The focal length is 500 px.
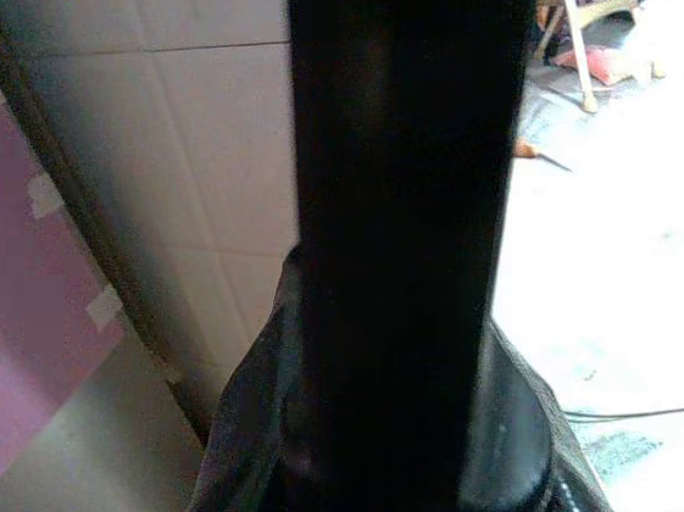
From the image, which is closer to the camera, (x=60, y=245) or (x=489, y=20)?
(x=489, y=20)

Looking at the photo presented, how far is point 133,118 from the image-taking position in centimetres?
55.1

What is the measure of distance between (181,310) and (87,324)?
199 mm

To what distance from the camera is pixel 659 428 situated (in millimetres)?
903

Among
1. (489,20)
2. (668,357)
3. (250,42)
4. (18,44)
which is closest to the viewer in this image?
(489,20)

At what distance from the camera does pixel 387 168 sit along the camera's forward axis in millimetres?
54

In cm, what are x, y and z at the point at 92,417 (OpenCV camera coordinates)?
(-28.2, 18.2, 55.7)

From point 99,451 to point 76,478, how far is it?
0.117 ft

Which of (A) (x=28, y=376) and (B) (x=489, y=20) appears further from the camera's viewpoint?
(A) (x=28, y=376)

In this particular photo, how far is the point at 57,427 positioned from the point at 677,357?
1.098 metres

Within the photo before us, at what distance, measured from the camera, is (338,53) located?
0.174 ft

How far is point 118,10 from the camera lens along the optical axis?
0.478 metres

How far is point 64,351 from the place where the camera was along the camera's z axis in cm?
51.0

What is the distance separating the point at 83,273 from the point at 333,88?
0.556 metres

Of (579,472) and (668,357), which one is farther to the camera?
(668,357)

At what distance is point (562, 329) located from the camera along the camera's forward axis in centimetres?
110.3

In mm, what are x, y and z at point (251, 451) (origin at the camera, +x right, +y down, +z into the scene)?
(-11, 24, 61)

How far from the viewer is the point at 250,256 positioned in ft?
2.008

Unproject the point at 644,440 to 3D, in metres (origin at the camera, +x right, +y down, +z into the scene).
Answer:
(0.540, 0.330, 0.890)

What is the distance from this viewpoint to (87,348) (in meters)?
0.539

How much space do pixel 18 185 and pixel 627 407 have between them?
103.0 centimetres

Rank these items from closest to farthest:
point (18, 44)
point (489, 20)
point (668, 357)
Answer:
1. point (489, 20)
2. point (18, 44)
3. point (668, 357)

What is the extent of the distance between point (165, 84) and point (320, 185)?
514 mm
